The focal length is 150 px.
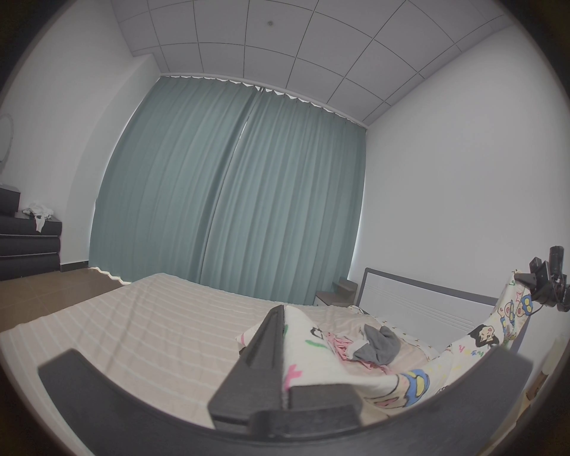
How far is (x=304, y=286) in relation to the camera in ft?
5.498

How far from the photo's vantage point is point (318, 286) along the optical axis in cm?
175.7

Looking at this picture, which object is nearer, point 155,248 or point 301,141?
point 155,248

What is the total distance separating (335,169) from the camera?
1829 mm

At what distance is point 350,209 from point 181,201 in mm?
1953

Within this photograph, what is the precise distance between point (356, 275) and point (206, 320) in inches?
62.03

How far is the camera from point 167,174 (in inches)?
54.76

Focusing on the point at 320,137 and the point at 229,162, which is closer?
the point at 229,162

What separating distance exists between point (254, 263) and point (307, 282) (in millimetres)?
640

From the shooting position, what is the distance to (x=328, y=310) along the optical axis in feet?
4.066

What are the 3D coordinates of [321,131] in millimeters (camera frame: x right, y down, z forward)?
(501, -1289, 1817)

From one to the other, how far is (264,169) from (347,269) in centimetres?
155.5

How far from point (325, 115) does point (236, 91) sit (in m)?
1.265

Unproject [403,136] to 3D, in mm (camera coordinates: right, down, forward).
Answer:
(1312, -1014, 1264)

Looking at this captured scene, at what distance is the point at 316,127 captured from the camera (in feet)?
5.920

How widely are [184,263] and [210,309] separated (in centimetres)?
77.7

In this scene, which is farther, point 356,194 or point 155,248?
point 356,194

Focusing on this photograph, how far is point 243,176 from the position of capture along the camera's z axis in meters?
1.568

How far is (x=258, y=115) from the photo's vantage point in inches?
64.34

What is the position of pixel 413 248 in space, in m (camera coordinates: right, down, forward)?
(1.047, 0.163, 1.015)

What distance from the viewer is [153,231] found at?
1.348 meters
